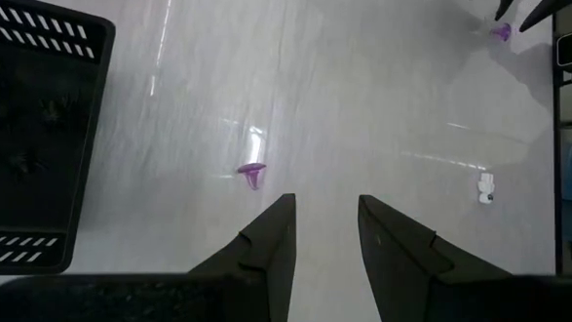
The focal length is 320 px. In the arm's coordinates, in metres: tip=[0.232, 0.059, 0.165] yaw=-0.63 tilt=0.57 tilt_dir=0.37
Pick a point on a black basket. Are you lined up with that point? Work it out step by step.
Black basket: at (49, 42)
Where the gripper would land: (247, 199)
Error right in the picture ≈ -0.143 m
Error up in the picture ≈ 0.108 m
Picture right, in the arm's axes = (cos(yaw), sin(yaw)) = (cos(-0.63), sin(-0.63)) = (0.808, -0.589)
Picture up, in the arm's axes = (-sin(yaw), cos(yaw)) = (0.589, 0.808)
Move = error right × picture right + error up × picture up = -0.143 × (0.808, -0.589) + 0.108 × (0.589, 0.808) = (-0.052, 0.171) m
New position = tip + move = (0.232, 0.059) + (-0.052, 0.171) = (0.180, 0.230) m
Length of the move = √((-0.052)² + 0.171²) = 0.179 m
Lined up (within 0.02 m)? 0.179 ≥ 0.02, so no
